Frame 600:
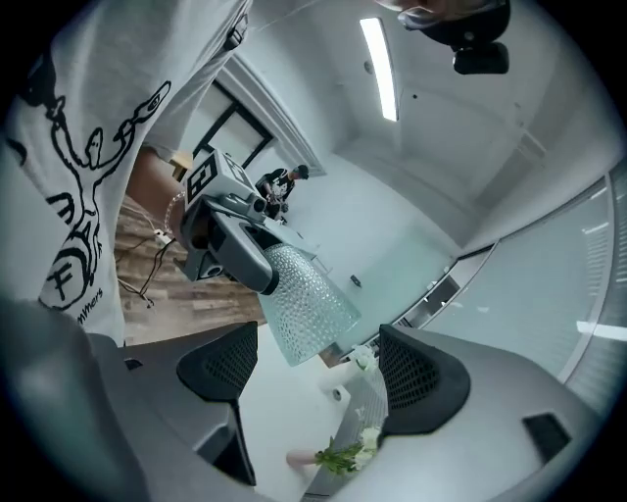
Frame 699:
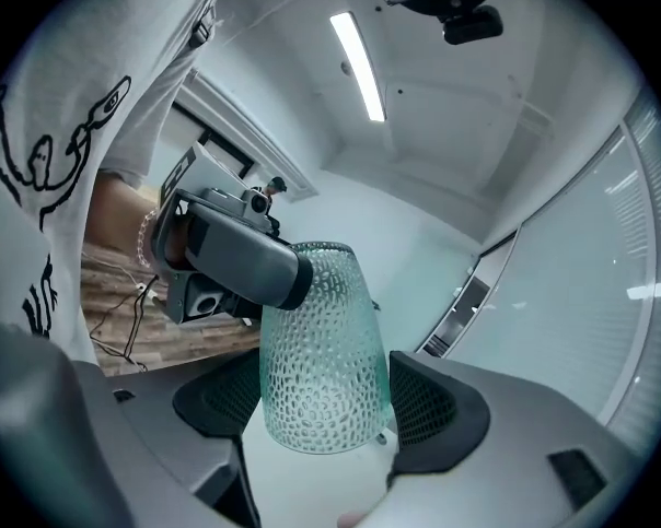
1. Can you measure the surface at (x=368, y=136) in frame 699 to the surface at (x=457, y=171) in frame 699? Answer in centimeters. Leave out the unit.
160
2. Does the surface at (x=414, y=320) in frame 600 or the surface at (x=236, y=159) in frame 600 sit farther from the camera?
surface at (x=414, y=320) in frame 600
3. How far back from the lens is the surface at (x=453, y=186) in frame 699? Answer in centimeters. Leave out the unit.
201
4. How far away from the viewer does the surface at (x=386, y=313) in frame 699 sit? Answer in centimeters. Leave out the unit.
207
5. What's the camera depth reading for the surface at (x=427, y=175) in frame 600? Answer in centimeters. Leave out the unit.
197
